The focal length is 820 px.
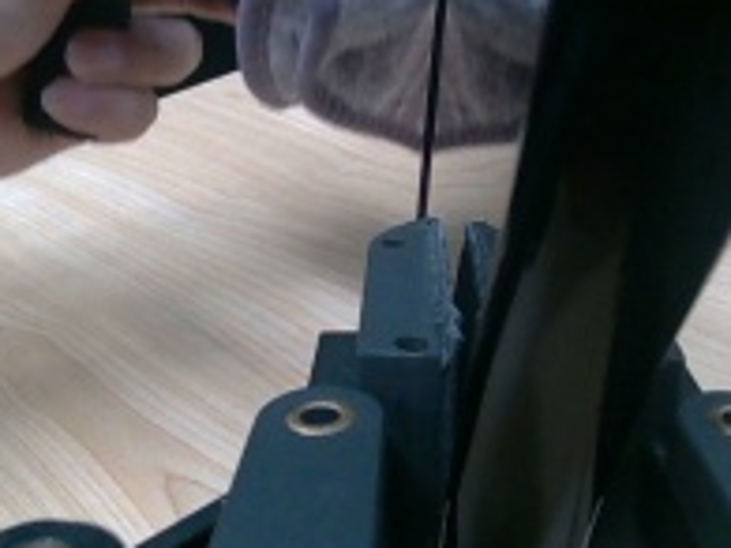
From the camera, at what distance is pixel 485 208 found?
14.48 inches

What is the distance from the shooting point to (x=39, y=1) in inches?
8.83

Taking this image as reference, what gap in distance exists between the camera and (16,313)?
34.3cm

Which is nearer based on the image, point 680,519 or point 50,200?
point 680,519

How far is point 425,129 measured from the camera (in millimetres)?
239

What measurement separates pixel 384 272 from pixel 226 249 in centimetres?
27.7

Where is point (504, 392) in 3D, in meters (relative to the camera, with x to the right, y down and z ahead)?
(0.011, 0.010, 0.065)

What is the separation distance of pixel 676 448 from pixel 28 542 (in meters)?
0.056

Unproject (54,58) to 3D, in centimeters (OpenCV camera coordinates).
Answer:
(-9.0, -6.3, 24.3)

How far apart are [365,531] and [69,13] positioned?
219 millimetres

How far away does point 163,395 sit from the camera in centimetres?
28.1

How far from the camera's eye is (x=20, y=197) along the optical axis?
1.471 feet

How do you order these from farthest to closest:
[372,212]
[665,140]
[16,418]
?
1. [372,212]
2. [16,418]
3. [665,140]

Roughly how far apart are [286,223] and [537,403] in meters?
0.320

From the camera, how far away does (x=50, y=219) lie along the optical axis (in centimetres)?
41.8

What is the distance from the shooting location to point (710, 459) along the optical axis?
68 mm

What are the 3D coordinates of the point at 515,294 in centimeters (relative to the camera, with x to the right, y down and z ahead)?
(1.1, 0.2, 6.0)

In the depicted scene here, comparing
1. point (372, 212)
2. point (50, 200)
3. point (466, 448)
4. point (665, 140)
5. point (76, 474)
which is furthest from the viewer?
point (50, 200)

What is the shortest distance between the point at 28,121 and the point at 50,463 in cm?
10.5

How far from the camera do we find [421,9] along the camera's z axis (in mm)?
220

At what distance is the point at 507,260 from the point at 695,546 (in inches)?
1.34

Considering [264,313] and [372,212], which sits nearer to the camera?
[264,313]

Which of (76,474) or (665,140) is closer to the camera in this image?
(665,140)
